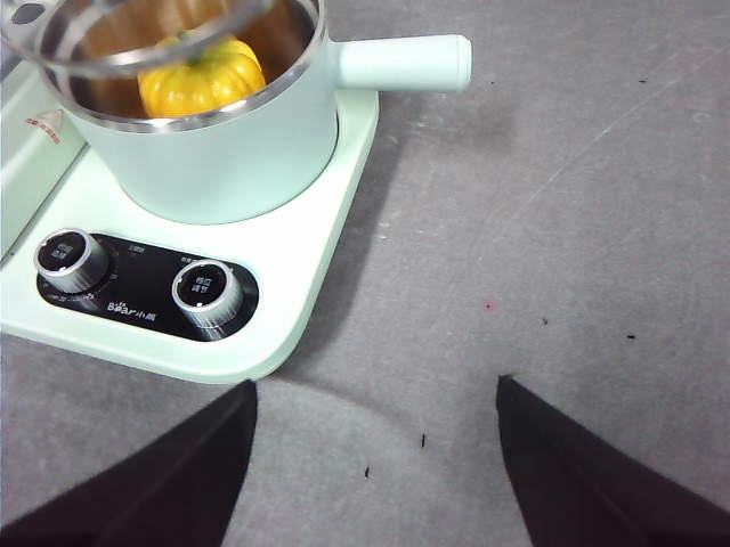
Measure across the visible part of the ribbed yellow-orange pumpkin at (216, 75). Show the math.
Actual size ≈ 7.7 cm
Edge pixels: (143, 105), (257, 60)
Size in the image = sqrt((257 - 143)^2 + (105 - 60)^2) = 123 px
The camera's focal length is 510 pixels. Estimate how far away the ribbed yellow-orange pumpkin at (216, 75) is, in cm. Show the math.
Depth = focal length * actual size / size in the image = 510 * 7.7 / 123 = 31.9 cm
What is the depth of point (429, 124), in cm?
43.8
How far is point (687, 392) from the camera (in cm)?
31.5
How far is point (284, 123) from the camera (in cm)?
28.0
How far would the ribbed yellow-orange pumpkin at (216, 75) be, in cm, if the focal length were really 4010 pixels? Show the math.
Depth = focal length * actual size / size in the image = 4010 * 7.7 / 123 = 251.0 cm
